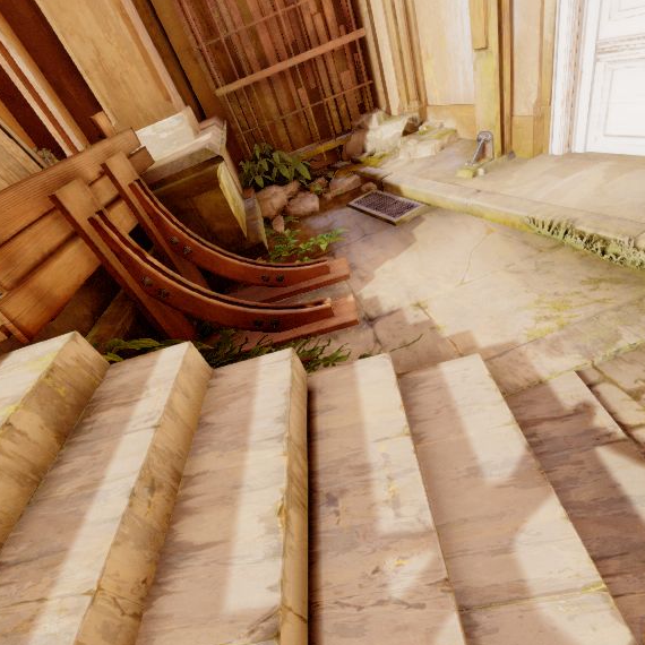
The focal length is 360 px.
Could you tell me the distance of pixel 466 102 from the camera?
4.63 meters

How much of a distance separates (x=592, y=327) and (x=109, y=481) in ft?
8.47

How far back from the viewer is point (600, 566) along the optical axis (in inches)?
53.3

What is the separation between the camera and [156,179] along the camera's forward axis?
129 inches

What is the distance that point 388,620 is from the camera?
1.10 m

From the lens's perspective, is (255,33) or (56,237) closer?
(56,237)

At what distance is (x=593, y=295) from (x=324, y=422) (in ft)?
6.44

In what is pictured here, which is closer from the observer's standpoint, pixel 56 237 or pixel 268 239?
pixel 56 237

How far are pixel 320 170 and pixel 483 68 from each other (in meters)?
2.99

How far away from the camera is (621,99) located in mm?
3080

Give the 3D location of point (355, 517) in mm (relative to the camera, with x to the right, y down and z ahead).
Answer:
(127, 737, 1359)

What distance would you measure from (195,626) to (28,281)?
184 cm

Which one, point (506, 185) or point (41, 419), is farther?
point (506, 185)

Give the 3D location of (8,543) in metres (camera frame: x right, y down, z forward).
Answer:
(-1.07, 0.76, 1.25)

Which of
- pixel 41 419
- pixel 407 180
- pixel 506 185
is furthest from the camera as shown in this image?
pixel 407 180

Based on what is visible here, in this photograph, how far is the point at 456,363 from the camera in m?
1.98

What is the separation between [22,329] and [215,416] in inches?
42.8

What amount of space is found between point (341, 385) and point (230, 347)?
5.04 ft

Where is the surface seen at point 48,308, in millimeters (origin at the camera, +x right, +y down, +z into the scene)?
(-1501, -77, 2009)

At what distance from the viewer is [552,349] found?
6.96 ft

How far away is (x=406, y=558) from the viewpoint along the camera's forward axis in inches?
47.4

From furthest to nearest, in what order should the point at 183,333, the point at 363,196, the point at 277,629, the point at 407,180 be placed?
the point at 363,196 → the point at 407,180 → the point at 183,333 → the point at 277,629

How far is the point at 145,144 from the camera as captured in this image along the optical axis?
12.8 feet
